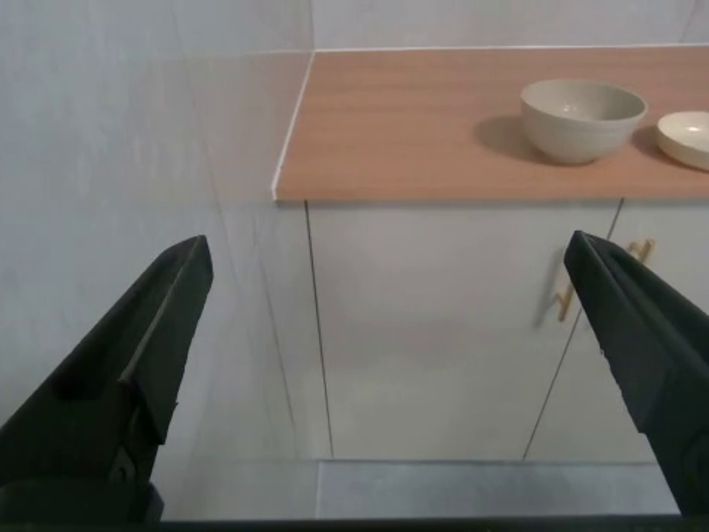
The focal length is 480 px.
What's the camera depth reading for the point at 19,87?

16.9 cm, roughly.

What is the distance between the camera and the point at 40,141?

I'd estimate 18.0 cm.

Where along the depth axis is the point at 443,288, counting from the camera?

I'd say 67.0 cm.

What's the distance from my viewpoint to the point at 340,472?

Roughly 107.3 cm from the viewpoint.

